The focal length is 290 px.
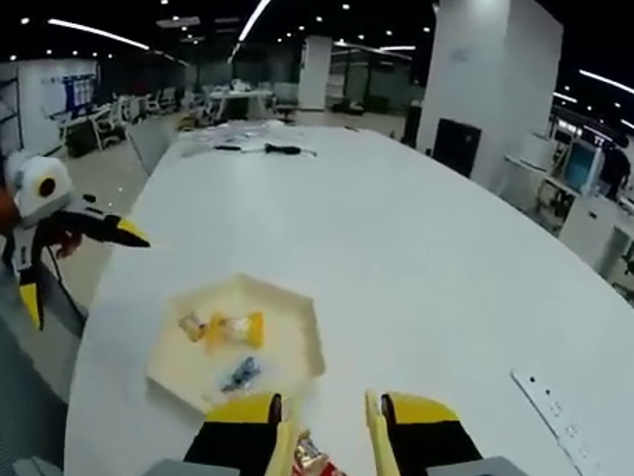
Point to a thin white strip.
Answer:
[568, 437]

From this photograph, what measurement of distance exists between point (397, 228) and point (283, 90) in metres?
5.825

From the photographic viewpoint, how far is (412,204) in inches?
30.37

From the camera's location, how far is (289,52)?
5.523m

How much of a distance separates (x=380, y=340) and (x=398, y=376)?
60mm

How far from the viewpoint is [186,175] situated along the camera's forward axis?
2.780ft

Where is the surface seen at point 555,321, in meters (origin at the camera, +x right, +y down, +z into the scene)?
(0.450, 0.146, 0.401)

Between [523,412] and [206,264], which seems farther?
[206,264]

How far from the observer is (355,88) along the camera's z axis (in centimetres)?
587.9

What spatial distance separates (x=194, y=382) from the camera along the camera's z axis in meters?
0.280

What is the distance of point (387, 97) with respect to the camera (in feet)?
19.138

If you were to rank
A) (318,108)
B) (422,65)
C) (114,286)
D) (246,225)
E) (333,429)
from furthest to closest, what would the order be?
(318,108) > (422,65) > (246,225) > (114,286) > (333,429)

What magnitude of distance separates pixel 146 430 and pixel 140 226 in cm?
46.4

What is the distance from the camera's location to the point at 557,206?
106.75 inches

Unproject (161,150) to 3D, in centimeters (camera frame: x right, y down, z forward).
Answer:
(-65.1, -37.9, 107.3)

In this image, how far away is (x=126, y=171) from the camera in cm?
348.1

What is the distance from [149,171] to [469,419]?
1076 millimetres

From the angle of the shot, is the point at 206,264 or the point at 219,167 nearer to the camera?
the point at 206,264
